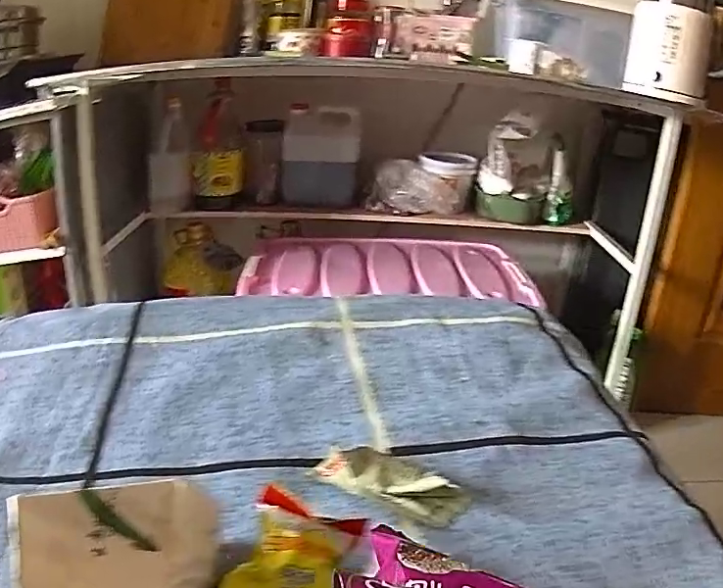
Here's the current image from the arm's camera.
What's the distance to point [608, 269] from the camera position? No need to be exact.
1.3 meters.

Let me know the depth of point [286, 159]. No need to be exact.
1.3 meters.

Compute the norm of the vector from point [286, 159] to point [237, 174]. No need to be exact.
0.1 meters.

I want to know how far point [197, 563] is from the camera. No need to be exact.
0.2 meters.

